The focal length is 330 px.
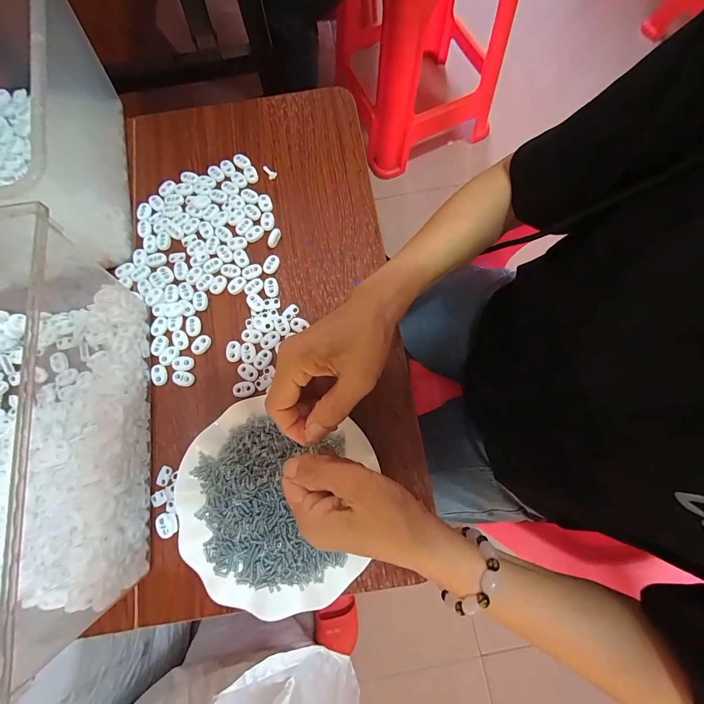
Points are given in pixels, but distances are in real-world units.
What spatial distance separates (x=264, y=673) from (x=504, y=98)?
2.042 meters

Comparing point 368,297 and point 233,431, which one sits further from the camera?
point 233,431

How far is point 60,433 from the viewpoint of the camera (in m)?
0.304

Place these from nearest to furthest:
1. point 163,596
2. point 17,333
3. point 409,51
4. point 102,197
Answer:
point 163,596, point 17,333, point 102,197, point 409,51

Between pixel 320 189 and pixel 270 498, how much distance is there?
1.154ft

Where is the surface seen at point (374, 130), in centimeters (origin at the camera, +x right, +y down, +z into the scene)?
(6.2, -61.8, 93.2)

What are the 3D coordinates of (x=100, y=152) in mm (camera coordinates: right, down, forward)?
(-307, -242, 406)

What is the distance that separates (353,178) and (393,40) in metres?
0.606

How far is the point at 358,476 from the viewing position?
217mm

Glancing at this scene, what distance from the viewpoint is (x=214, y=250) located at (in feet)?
1.245

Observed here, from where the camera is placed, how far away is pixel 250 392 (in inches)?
13.38

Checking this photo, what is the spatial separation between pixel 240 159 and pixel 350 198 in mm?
142

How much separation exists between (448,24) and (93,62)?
106.2 centimetres

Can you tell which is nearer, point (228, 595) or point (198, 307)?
point (228, 595)

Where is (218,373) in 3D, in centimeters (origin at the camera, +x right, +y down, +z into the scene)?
(-14.4, 2.3, 35.3)

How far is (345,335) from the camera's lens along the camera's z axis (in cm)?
23.3

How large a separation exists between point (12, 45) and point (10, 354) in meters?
0.383

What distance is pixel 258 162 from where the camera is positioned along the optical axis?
1.338ft

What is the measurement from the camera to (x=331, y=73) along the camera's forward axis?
1.156 metres

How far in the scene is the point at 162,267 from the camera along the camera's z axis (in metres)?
0.374

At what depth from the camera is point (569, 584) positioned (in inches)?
9.72

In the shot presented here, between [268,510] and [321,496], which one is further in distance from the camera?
[268,510]

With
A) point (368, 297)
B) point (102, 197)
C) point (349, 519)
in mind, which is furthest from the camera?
point (102, 197)
